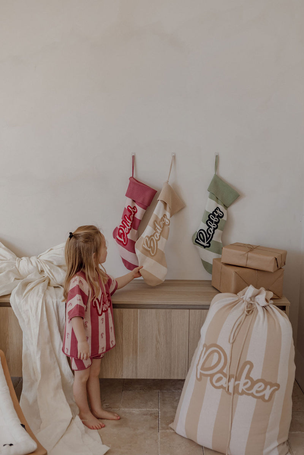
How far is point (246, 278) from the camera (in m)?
1.79
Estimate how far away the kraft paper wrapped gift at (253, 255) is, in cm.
178.1
